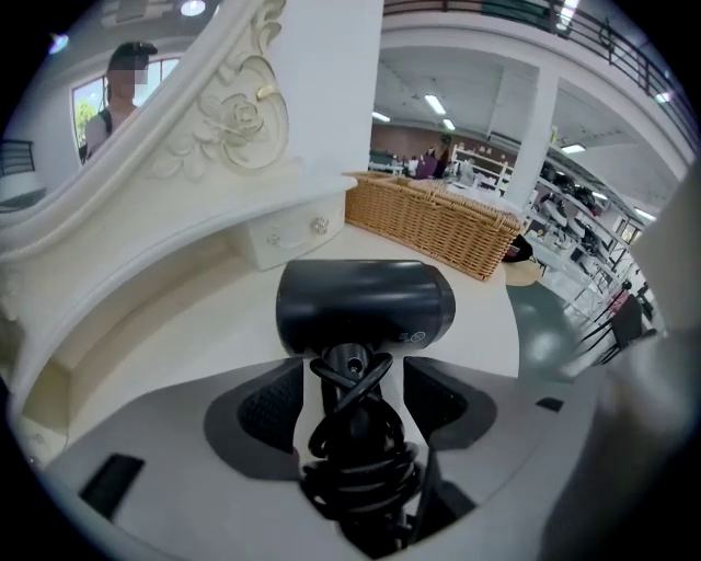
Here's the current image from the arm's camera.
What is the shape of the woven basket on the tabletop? The woven basket is rectangular and elongated.
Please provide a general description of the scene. A black appliance with a coiled cord lies between the gripper's jaws, above a cream-coloured dressing table with carved floral decoration and a mirror. A woven basket stands on the tabletop. Behind it is a large, bright indoor space with shelving, ceiling lights and several people in the distance.
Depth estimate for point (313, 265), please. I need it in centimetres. approx. 11.1 centimetres
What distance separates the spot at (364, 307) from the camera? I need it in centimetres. approx. 8.6 centimetres
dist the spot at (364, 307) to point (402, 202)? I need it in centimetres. approx. 21.9 centimetres
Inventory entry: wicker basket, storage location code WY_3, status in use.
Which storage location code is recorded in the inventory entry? The code is WY_3.
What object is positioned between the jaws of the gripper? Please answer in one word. Hairdryer
